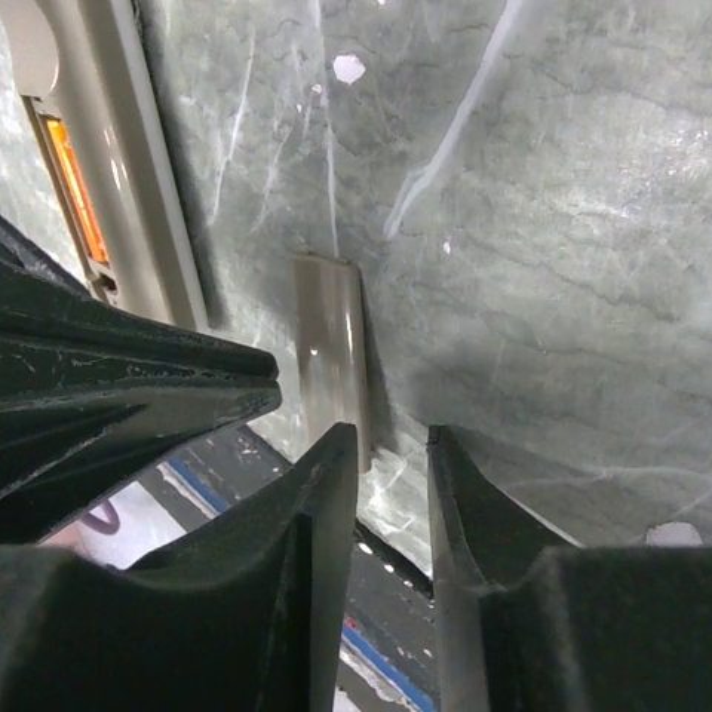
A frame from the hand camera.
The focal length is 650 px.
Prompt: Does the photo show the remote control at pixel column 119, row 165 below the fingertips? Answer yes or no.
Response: No.

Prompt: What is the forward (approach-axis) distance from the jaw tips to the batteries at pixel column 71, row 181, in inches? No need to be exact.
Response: 3 in.

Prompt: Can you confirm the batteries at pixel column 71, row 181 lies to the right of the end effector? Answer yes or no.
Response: no

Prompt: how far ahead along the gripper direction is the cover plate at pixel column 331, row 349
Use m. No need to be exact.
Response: Around 0.02 m to go.

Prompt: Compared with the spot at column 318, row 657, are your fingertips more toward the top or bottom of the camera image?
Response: The fingertips are closer to the top edge than the spot at column 318, row 657.

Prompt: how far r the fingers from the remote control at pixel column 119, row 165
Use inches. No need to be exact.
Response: 4 in, roughly.

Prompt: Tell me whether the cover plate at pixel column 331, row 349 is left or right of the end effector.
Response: Pretty sure it's left.

